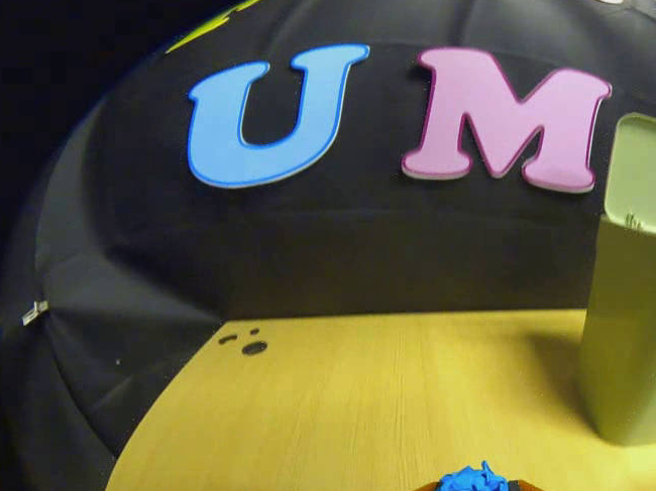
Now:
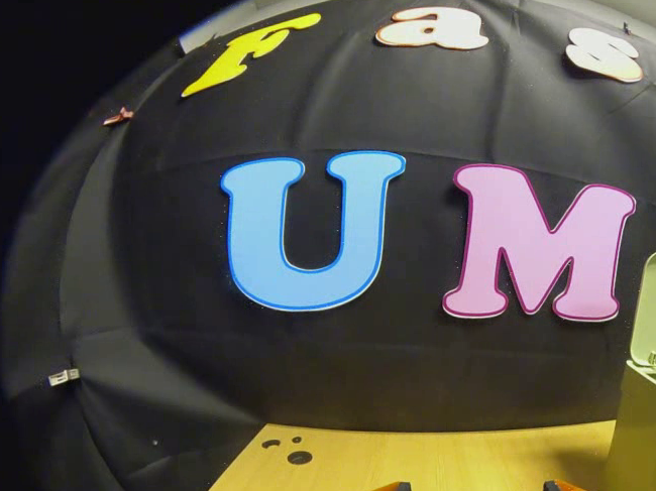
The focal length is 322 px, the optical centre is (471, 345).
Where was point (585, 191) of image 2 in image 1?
[557, 72]
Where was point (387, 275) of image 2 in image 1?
[344, 144]
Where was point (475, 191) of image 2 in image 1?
[439, 66]
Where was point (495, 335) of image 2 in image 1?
[458, 200]
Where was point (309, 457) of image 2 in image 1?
[264, 346]
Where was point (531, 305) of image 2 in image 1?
[498, 168]
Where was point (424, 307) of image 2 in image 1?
[383, 174]
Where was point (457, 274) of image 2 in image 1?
[418, 137]
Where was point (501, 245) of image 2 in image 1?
[465, 110]
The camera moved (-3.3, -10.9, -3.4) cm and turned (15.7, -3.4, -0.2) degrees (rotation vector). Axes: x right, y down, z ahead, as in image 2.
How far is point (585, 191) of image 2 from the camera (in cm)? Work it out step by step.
Match in image 1: (557, 72)
Lens distortion: too large to triangulate
Depth ≈ 50.7 cm
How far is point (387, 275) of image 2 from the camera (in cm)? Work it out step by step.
Match in image 1: (344, 144)
Lens distortion: too large to triangulate
Depth ≈ 51.5 cm
